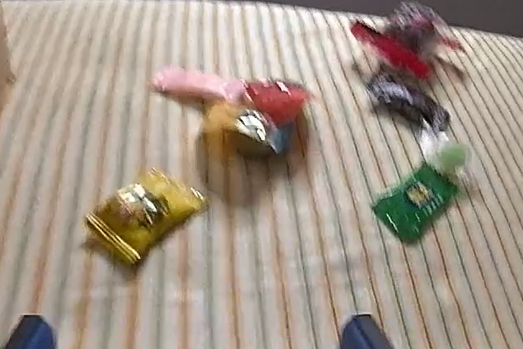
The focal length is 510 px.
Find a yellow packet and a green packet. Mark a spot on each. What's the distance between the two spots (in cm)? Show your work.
Yellow packet: pixel (146, 209), depth: about 19.8 cm
Green packet: pixel (411, 205), depth: about 21.7 cm
Difference across the image: about 11.7 cm
Depth difference = 21.7 - 19.8 = 1.9 cm
Total distance = sqrt(difference across the image^2 + depth difference^2) = sqrt(11.7^2 + 1.9^2) = 11.9 cm
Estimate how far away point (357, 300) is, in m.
0.19
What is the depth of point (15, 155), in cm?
22.5
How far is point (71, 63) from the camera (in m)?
0.28
